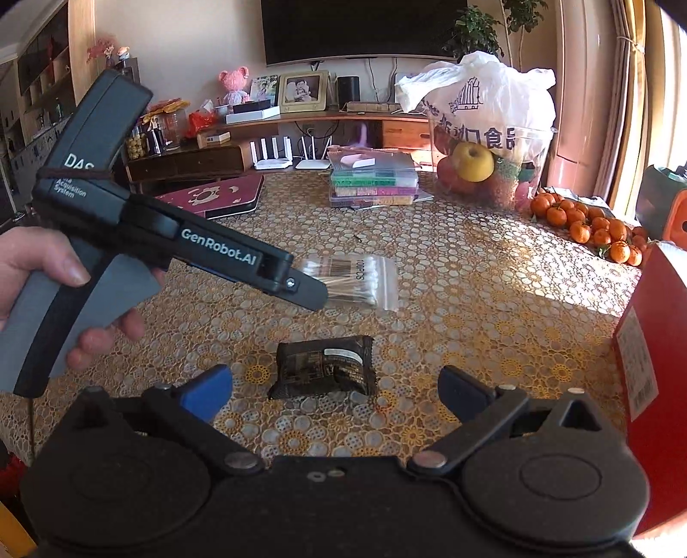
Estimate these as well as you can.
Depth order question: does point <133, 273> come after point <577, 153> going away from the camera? No
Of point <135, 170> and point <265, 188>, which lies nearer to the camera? Point <265, 188>
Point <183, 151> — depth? About 71.3 in
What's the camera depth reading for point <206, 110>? About 69.5 in
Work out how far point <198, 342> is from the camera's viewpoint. About 10.4 in
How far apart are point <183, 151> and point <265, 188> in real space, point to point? About 66.7 in
